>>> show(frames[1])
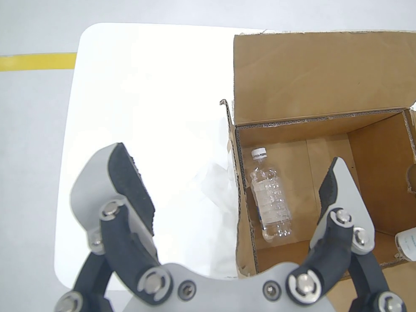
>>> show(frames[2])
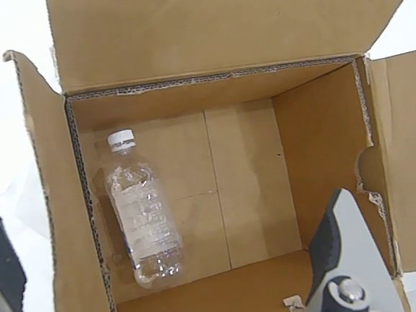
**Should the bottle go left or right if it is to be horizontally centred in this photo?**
Right.

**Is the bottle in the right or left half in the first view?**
Right.

